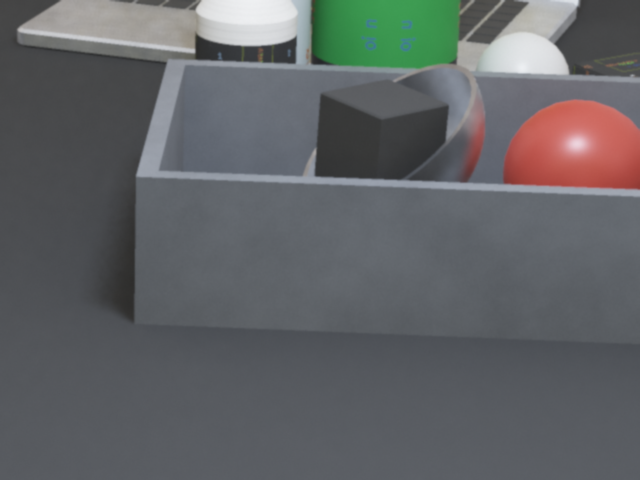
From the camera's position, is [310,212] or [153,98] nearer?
[310,212]

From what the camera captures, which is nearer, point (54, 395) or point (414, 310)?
point (54, 395)

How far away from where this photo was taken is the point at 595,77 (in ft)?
4.836

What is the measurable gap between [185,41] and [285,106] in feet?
0.918

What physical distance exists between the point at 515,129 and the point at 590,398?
0.265 metres

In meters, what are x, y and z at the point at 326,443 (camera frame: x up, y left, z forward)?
(-0.089, -0.003, 1.193)

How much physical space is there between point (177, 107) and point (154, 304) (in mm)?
147

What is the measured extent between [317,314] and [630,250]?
0.153m

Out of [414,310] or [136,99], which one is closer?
[414,310]

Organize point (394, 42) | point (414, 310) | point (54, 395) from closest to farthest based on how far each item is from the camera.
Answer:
point (54, 395) → point (414, 310) → point (394, 42)

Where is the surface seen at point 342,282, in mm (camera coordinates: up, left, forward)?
(-20, -11, 1307)

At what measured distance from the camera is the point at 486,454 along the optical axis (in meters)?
1.188

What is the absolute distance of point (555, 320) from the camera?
131.1cm

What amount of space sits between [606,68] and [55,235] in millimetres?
388

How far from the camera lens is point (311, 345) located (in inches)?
51.14

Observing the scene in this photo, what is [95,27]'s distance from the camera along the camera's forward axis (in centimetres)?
176.7

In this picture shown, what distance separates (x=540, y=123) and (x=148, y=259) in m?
0.228

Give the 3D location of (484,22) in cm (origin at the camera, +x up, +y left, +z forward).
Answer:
(14.4, -10.9, 180.7)

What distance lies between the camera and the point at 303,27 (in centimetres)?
159.4

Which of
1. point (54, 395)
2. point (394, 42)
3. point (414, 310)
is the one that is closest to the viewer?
point (54, 395)

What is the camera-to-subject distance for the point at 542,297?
1.308 meters

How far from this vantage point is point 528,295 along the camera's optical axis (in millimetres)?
1307

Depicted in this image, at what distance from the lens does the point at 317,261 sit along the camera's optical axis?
130.4 centimetres
